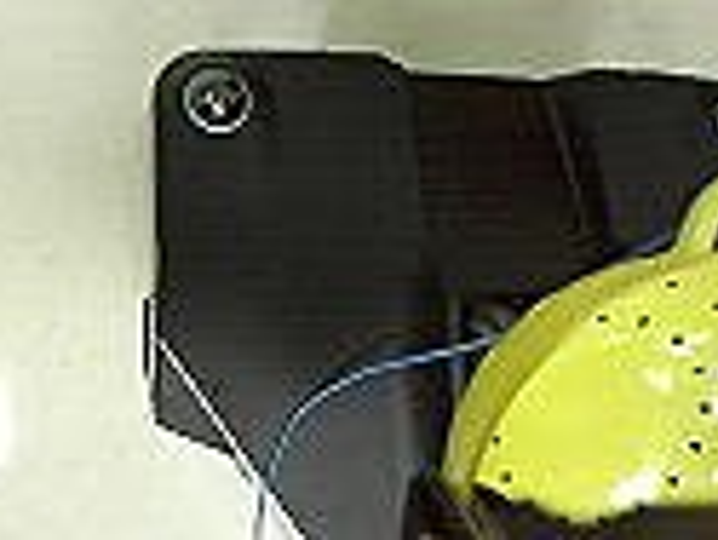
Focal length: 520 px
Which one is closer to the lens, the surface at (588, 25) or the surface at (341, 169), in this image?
surface at (341, 169)
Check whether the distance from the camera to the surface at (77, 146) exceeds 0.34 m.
yes
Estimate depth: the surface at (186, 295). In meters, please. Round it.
0.41
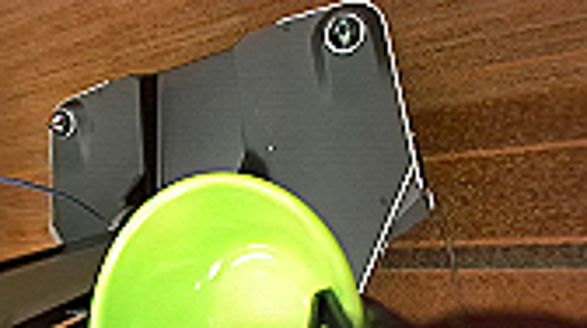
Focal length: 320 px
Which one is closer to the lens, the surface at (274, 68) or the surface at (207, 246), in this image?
surface at (207, 246)
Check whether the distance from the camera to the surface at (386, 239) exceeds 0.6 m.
no
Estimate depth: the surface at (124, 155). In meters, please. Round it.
0.56
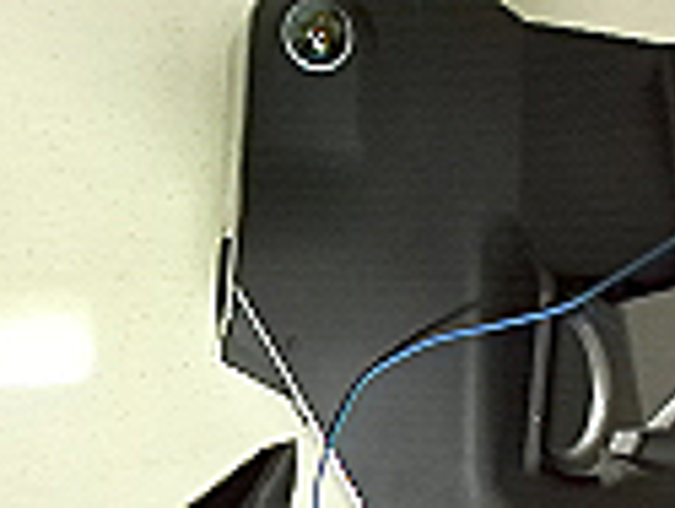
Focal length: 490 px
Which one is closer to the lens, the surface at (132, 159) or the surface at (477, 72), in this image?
surface at (477, 72)
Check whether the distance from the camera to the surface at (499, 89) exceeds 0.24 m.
yes
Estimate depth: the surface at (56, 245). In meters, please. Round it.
0.66
